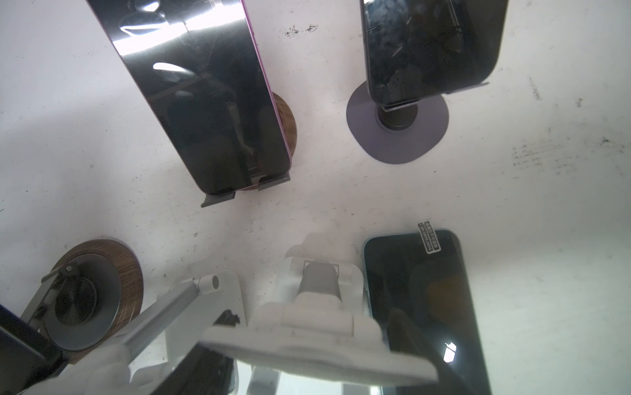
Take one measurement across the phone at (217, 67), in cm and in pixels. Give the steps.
True span ≈ 7.1 cm
Endpoints: (151, 107), (255, 45)
Span in the image = sqrt((255 - 151)^2 + (107 - 45)^2) = 121 px
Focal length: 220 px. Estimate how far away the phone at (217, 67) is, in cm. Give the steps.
Depth = focal length * true span / span in the image = 220 * 7.1 / 121 = 12.9 cm
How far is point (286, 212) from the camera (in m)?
0.19
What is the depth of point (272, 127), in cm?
14.6
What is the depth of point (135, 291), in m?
0.19
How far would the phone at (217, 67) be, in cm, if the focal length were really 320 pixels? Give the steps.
Depth = focal length * true span / span in the image = 320 * 7.1 / 121 = 18.8 cm
